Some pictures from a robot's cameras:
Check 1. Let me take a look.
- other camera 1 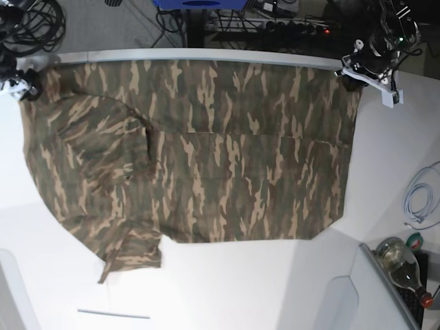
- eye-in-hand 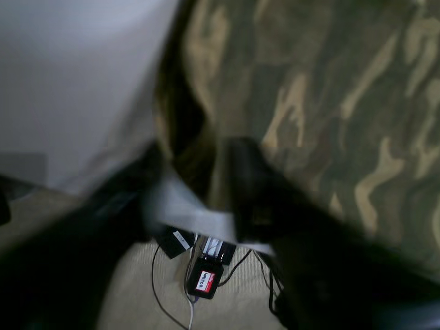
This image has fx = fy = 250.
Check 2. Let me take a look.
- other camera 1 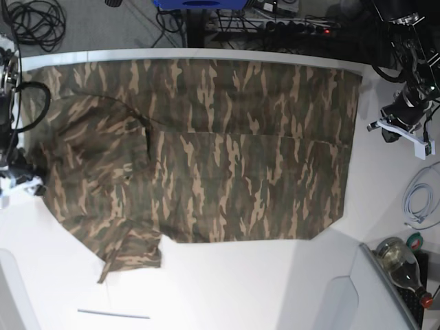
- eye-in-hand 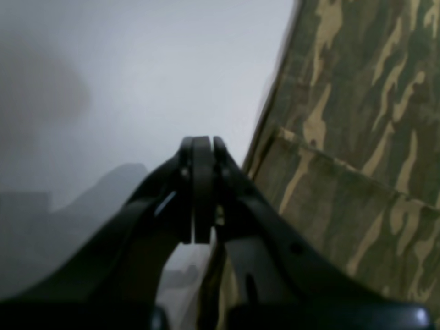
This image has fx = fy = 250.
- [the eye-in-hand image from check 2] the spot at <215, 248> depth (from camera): 18.3 centimeters
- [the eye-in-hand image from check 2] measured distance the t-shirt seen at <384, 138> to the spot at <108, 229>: 21.7 centimeters
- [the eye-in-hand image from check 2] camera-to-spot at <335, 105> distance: 20.3 centimeters
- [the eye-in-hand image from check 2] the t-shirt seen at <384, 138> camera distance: 20.8 centimeters
